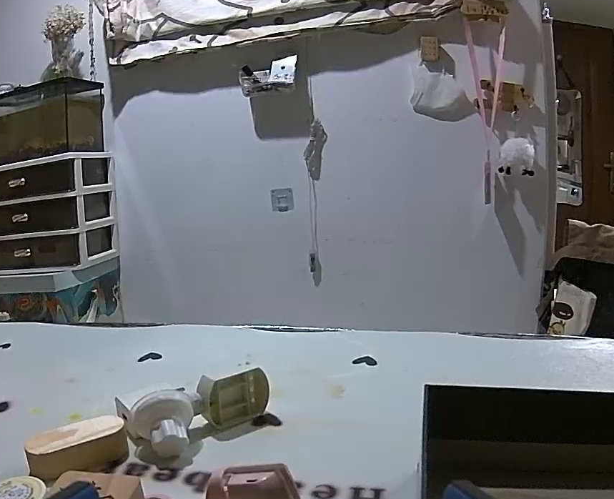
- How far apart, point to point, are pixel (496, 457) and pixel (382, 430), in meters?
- 0.11 m
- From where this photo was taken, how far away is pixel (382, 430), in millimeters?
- 425 mm
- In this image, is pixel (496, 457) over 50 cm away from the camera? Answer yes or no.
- No
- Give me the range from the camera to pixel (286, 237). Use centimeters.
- 134 cm
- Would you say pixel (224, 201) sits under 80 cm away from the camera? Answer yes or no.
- No
